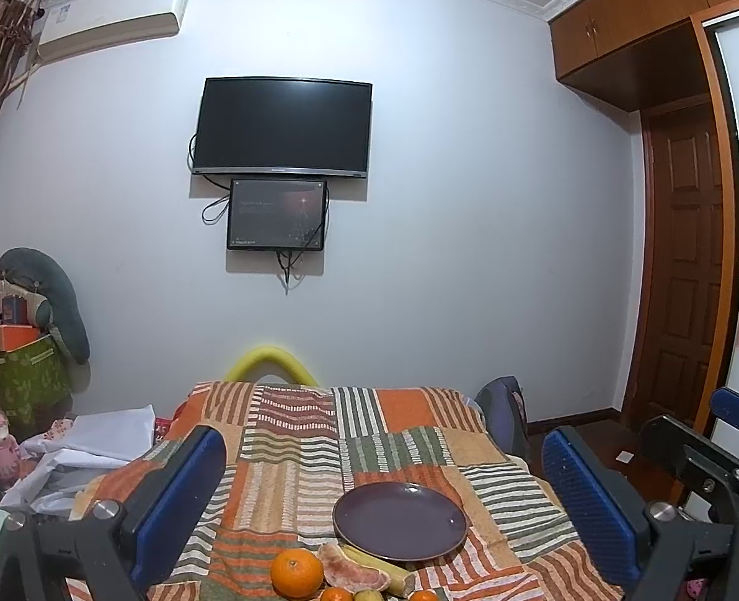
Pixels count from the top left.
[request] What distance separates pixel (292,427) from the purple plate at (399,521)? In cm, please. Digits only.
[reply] 33.7
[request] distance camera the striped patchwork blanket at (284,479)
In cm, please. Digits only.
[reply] 57.6
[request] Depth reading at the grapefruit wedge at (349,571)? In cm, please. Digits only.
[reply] 36.1
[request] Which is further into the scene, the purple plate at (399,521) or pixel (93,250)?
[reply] pixel (93,250)
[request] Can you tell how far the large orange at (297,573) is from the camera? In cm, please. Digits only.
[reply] 33.7
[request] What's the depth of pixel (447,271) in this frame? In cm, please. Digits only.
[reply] 169.3
